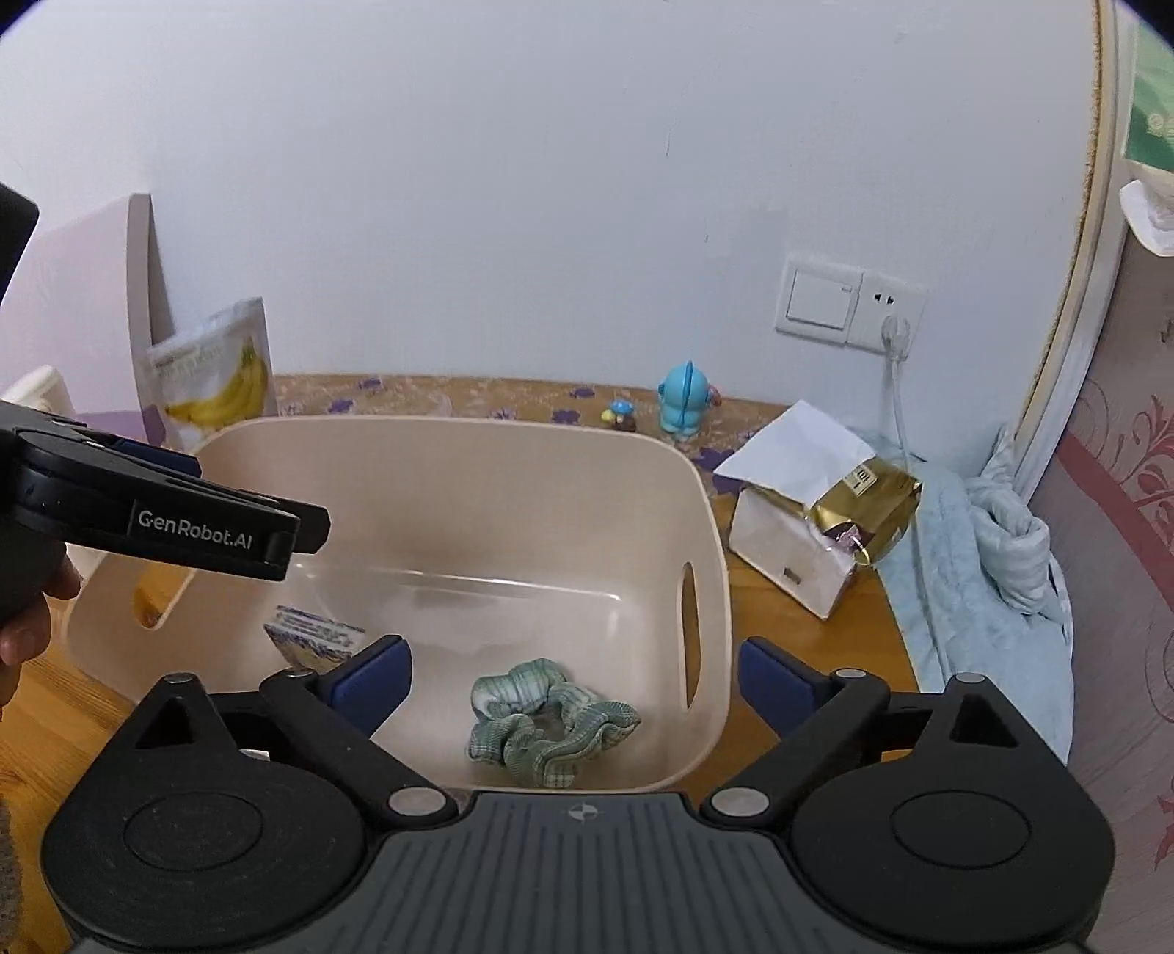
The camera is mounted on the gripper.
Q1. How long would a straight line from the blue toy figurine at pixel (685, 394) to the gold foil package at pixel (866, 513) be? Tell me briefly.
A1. Approximately 8.6 in.

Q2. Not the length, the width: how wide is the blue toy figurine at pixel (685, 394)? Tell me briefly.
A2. 2.0 in

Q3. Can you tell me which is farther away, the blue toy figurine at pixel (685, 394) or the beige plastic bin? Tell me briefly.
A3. That's the blue toy figurine.

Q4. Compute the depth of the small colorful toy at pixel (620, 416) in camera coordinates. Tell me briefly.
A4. Close to 20.6 in.

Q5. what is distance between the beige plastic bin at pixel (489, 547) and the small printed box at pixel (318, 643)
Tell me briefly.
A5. They're about 5.1 in apart.

